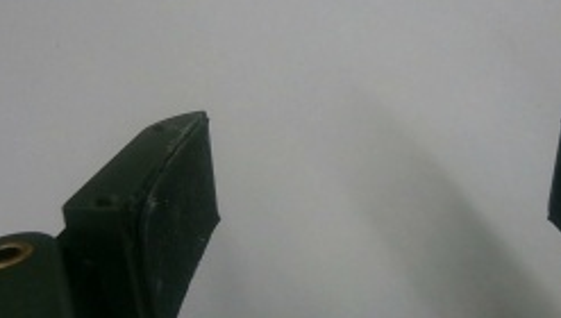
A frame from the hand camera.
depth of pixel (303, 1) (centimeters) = 19.0
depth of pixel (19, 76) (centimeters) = 22.4
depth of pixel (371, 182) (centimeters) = 15.1
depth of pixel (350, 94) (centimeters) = 16.6
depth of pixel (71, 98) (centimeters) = 20.9
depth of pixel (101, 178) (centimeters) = 8.1
